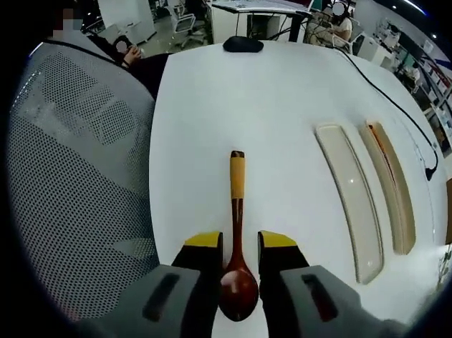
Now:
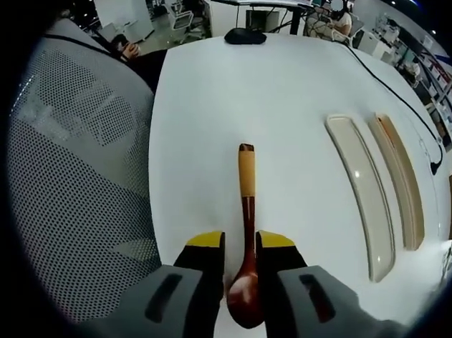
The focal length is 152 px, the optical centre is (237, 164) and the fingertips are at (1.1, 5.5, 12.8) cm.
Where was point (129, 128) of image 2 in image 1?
[130, 131]
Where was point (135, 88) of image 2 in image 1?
[136, 93]
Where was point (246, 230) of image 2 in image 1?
[235, 228]
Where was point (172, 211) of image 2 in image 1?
[169, 212]
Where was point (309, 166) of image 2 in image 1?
[296, 172]
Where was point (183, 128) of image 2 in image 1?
[181, 133]
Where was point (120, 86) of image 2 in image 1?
[122, 91]
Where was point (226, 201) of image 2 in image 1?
[218, 203]
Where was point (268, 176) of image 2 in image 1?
[256, 180]
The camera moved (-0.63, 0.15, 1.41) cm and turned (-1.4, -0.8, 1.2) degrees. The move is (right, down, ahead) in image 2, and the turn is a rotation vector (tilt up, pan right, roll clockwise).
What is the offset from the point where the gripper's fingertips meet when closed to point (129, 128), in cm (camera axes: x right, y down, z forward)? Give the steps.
Match in image 1: (130, 131)
Lens distortion: too large to triangulate
Depth by eye ≈ 16.6 cm
Right of the camera ≈ -14.9 cm
Down from the camera ≈ -4.9 cm
Offset = (right, down, depth) - fingertips = (-14.9, -4.9, 16.6) - (1.1, 5.5, 12.8) = (-16.0, -10.4, 3.8) cm
Would closing now pinch that exact spot? no
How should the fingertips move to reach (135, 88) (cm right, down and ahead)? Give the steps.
Match in image 1: (136, 93)
Lens distortion: too large to triangulate
Depth by eye ≈ 17.8 cm
Right of the camera ≈ -16.4 cm
Down from the camera ≈ -12.2 cm
Offset = (right, down, depth) - fingertips = (-16.4, -12.2, 17.8) - (1.1, 5.5, 12.8) = (-17.5, -17.7, 5.0) cm
Would closing now pinch that exact spot? no
